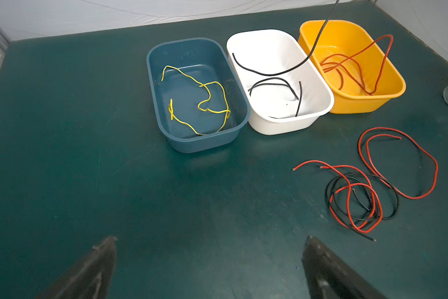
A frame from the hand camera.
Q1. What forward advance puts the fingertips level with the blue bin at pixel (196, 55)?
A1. 434 mm

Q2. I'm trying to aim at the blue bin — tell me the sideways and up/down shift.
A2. 19 mm to the left / 51 mm up

